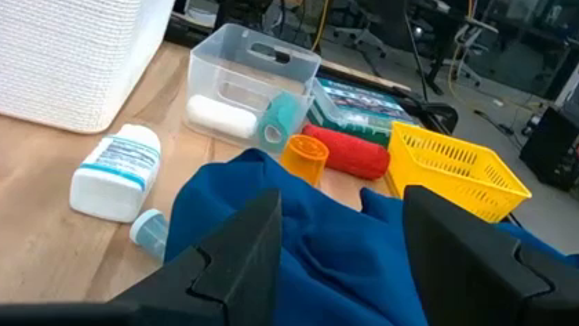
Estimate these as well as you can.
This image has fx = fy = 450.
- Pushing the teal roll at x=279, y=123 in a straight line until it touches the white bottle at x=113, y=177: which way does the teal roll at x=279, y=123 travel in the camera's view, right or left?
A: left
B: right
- A
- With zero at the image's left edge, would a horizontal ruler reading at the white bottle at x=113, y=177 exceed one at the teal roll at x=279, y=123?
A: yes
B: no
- B
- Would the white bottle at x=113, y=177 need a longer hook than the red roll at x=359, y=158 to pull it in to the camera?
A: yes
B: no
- B
